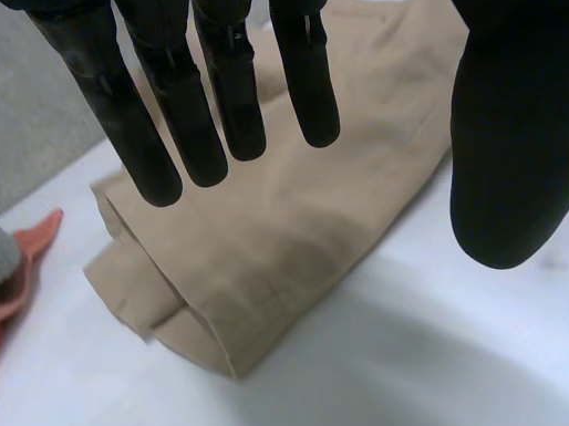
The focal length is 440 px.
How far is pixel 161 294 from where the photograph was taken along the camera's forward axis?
10.29 inches

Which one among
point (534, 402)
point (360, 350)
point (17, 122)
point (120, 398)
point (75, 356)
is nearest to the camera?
point (534, 402)

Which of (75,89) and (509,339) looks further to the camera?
(75,89)

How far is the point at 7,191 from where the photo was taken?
64.0cm

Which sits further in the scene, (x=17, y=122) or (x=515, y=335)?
(x=17, y=122)

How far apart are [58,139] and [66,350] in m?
0.486

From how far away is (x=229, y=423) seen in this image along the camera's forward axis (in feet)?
0.586

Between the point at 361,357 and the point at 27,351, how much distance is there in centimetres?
23.4

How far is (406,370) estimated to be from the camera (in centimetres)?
17.2

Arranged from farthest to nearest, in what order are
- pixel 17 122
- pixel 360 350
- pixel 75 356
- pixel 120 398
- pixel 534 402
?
pixel 17 122 > pixel 75 356 > pixel 120 398 > pixel 360 350 > pixel 534 402

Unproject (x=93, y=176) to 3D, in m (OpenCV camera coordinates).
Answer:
(-0.237, -0.045, 0.549)

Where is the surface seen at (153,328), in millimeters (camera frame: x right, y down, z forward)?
(-74, 65, 245)

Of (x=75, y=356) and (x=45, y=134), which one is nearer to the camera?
(x=75, y=356)

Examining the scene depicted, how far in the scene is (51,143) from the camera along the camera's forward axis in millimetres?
661

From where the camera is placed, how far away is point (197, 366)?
209 mm

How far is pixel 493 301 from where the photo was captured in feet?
0.595

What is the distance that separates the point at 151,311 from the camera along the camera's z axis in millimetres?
254

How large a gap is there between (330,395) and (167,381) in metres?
0.085

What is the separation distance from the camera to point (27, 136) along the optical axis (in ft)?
2.103

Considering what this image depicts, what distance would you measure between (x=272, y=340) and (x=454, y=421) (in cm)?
8.7

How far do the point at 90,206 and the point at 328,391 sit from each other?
1.202ft

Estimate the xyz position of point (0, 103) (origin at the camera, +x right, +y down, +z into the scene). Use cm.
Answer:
(-39.3, -15.1, 61.6)

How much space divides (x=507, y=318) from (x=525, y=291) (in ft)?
0.052
